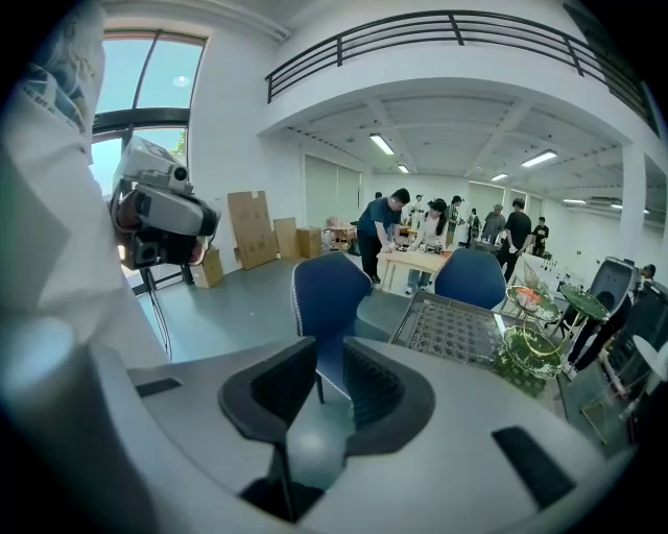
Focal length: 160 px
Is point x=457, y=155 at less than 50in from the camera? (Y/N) N
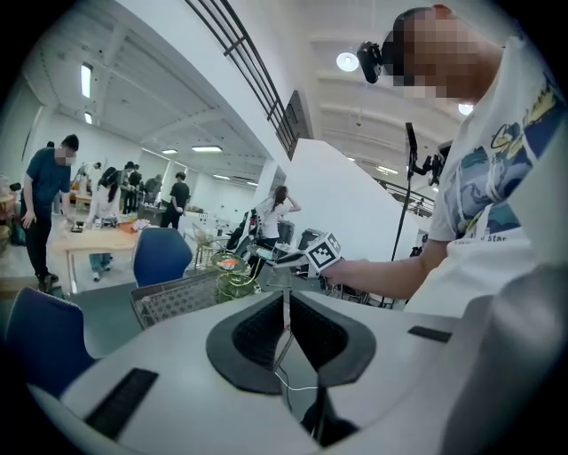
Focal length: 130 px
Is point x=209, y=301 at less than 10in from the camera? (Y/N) N
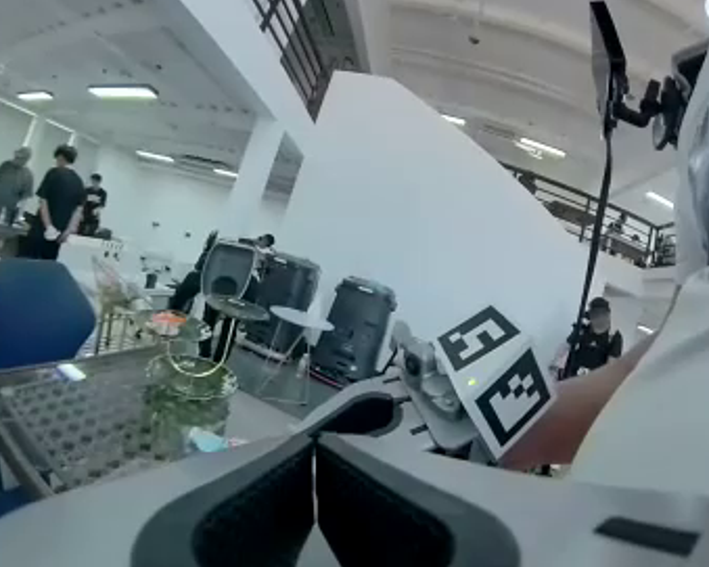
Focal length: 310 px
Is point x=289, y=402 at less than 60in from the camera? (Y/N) N
